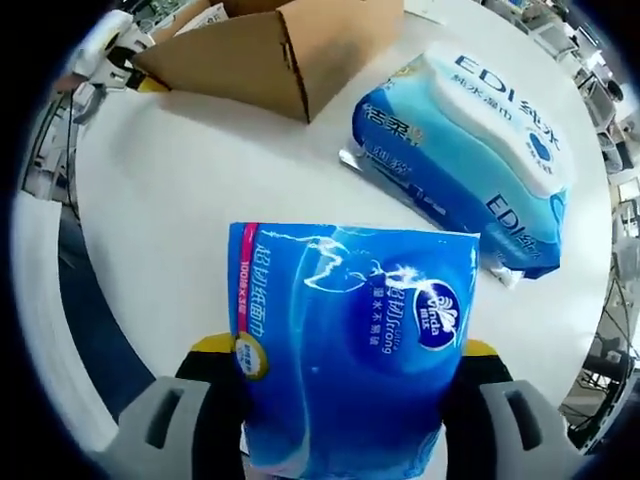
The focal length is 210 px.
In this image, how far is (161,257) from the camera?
128 mm

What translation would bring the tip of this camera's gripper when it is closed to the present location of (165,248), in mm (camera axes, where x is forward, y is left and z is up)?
(0, 145, 52)

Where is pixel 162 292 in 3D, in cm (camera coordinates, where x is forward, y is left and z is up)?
(12.5, 13.9, -3.9)

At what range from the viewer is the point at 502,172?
0.065 metres

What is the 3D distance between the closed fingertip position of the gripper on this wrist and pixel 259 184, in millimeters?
112

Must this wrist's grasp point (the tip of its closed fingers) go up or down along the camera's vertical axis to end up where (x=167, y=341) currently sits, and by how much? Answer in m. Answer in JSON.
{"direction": "down", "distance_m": 0.026}

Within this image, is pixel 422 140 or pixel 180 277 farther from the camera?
pixel 180 277

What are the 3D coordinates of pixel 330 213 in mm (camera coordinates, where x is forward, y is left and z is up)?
(124, 2, 18)

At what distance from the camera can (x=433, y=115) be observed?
0.069 meters

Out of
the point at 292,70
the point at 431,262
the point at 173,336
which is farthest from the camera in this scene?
the point at 173,336

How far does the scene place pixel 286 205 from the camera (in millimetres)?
126

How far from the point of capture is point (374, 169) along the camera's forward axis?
4.89 inches

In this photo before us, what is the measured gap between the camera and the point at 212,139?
0.440 ft

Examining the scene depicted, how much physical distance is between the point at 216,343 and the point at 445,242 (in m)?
0.107

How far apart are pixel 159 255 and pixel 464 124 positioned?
0.703 feet

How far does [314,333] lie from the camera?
61 millimetres

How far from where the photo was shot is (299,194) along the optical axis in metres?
0.126

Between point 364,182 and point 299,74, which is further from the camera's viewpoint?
point 364,182

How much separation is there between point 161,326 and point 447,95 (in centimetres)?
24.2

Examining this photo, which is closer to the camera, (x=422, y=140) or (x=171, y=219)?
(x=422, y=140)

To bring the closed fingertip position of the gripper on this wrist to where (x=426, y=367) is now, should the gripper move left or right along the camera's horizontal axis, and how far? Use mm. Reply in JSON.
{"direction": "right", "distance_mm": 19}

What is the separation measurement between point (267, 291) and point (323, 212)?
0.070 meters

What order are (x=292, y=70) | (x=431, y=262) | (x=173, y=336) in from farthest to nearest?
1. (x=173, y=336)
2. (x=292, y=70)
3. (x=431, y=262)

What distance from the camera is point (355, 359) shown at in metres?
0.058

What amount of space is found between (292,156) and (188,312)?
0.443 feet

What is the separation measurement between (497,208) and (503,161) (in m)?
0.027

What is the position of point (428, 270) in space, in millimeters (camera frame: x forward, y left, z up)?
(60, -29, -8)
